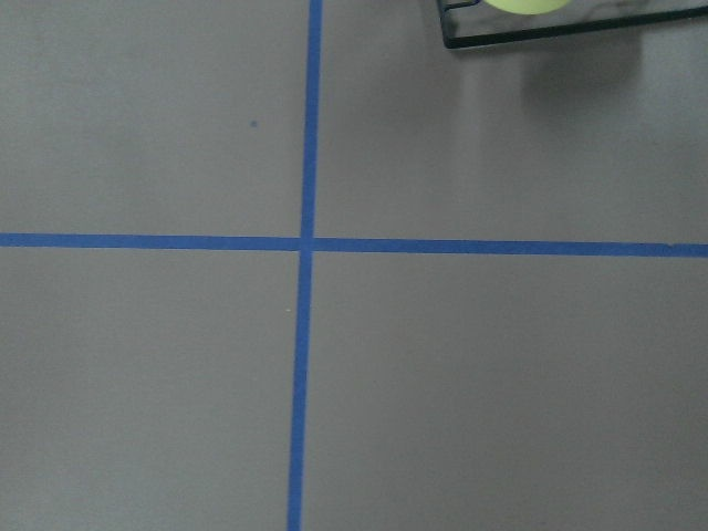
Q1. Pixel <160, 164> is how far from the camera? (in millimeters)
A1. 379 millimeters.

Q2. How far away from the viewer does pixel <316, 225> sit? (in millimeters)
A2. 378 millimeters.

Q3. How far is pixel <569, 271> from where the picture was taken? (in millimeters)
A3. 379 millimeters.

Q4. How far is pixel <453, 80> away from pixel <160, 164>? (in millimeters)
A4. 227 millimeters.

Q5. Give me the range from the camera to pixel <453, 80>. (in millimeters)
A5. 387 millimeters.

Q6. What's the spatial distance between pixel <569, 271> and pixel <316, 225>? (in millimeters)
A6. 189 millimeters.

